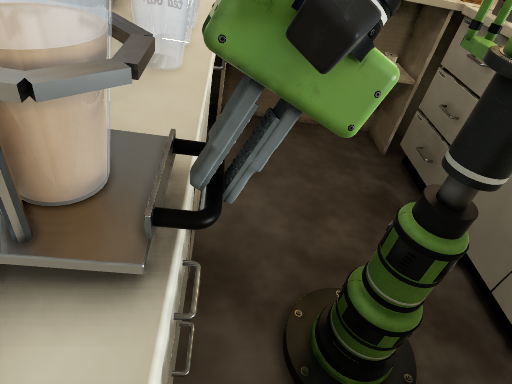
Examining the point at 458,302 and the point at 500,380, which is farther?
the point at 458,302

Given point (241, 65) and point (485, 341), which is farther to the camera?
point (485, 341)

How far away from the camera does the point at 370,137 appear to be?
7.582 feet

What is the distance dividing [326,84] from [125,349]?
186 millimetres

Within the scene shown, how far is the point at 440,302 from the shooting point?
1.35 meters

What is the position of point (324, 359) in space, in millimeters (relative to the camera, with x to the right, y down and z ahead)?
(201, 492, 1026)

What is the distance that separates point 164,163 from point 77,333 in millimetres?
114

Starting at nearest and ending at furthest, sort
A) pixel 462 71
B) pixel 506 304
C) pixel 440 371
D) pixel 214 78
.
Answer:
1. pixel 440 371
2. pixel 506 304
3. pixel 462 71
4. pixel 214 78

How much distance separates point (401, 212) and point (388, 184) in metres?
1.22

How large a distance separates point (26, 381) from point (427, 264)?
0.74 m

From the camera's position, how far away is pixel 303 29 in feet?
0.43

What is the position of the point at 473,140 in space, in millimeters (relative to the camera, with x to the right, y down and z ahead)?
(375, -89, 602)

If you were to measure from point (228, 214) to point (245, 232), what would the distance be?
123 millimetres

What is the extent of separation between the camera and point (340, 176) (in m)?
1.90

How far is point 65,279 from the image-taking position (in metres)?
0.22

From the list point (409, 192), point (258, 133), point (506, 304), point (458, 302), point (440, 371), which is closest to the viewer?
point (258, 133)

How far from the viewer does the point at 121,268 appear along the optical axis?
0.648 ft

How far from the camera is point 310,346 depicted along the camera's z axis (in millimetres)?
1075

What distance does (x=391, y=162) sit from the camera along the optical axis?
210.7 centimetres

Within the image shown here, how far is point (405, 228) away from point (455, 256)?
10.8cm

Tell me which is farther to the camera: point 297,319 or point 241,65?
point 297,319

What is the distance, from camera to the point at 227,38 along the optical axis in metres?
0.18

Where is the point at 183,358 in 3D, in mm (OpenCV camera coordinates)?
(-214, 491, 1029)
